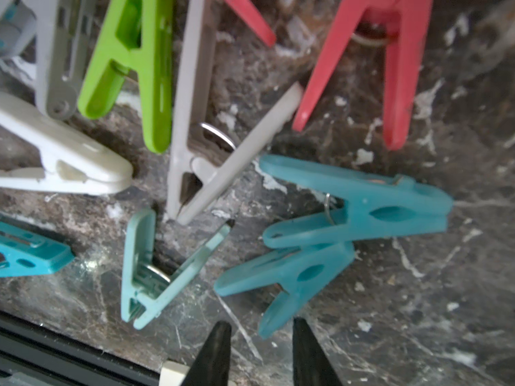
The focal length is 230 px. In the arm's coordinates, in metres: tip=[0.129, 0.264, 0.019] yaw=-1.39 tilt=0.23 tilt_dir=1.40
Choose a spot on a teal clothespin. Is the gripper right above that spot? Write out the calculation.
Teal clothespin: at (295, 279)
Going straight down, the gripper lands at: (263, 327)
Offset right in the image ≈ 0.012 m
Offset up in the image ≈ 0.027 m
Image right, in the arm's axes = (cos(yaw), sin(yaw)) = (cos(-1.39), sin(-1.39)) = (0.180, -0.984)
Image up, in the arm's axes = (-sin(yaw), cos(yaw)) = (0.984, 0.180)
Move = offset right × image right + offset up × image up = 0.012 × (0.180, -0.984) + 0.027 × (0.984, 0.180) = (0.029, -0.007) m
Target = tip + move = (0.129, 0.264) + (0.029, -0.007) = (0.158, 0.257) m
Length of the move = √(0.029² + (-0.007)²) = 0.030 m
Lined up (within 0.02 m)? 0.030 ≥ 0.02, so no
